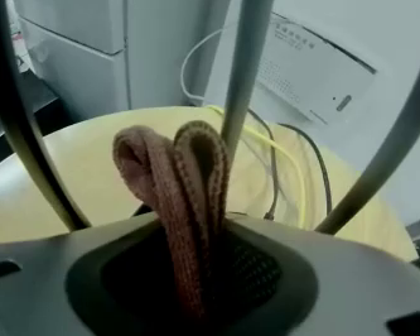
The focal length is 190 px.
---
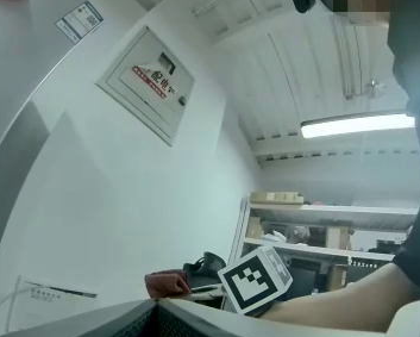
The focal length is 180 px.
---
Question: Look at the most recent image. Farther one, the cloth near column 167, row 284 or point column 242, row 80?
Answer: The more distant is point column 242, row 80.

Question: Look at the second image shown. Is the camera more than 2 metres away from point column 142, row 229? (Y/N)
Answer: N.

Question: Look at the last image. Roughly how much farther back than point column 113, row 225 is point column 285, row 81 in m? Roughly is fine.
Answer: Around 1.28 metres deeper.

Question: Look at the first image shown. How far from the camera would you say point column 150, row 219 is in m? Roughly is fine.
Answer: It's 0.10 metres away.

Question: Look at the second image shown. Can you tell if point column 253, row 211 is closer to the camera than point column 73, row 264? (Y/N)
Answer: N.

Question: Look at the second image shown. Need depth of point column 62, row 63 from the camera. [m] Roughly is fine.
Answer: 0.51 metres or so.

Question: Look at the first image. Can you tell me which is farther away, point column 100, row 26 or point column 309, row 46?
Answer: point column 309, row 46

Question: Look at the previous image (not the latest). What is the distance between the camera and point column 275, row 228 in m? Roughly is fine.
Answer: Estimated at 0.09 metres.

